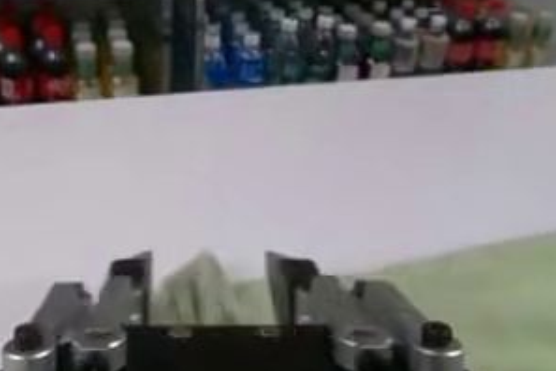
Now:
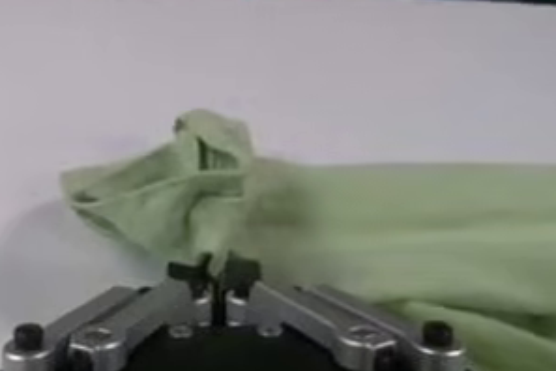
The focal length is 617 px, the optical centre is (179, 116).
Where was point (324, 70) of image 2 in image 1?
[59, 198]
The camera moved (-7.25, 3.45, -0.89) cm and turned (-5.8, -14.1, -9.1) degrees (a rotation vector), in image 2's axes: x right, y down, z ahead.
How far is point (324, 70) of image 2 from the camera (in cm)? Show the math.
In image 1: (59, 198)
Lens distortion: small
With the camera's turn undone = (59, 198) rotated by (5.8, 14.1, 9.1) degrees = (206, 127)
Parallax in x = 206 - 324 = -118 px
Pixels from centre = 206 - 179 = 27 px
Depth = (focal length * move right - pixels from centre * move ahead) / parallax = (617 * (-7.25) - 27 * (-0.89)) / (-118) = (-4473.25 - (-24.03)) / (-118) = -4449.22 / (-118) = 37.7 cm
